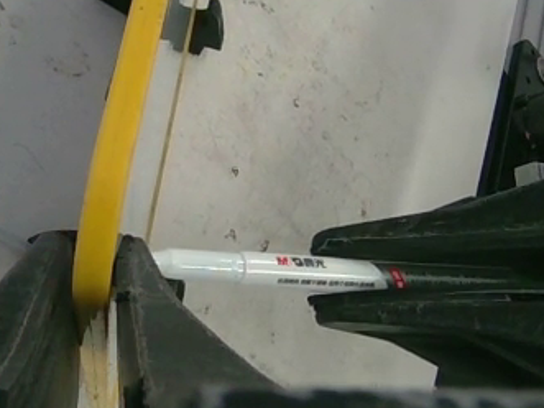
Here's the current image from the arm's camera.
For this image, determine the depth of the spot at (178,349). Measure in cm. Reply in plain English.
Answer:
8.6 cm, roughly.
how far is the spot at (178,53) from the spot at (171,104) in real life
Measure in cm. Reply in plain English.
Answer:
roughly 3.3 cm
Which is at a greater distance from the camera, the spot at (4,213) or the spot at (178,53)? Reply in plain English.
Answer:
The spot at (178,53) sits farther back.
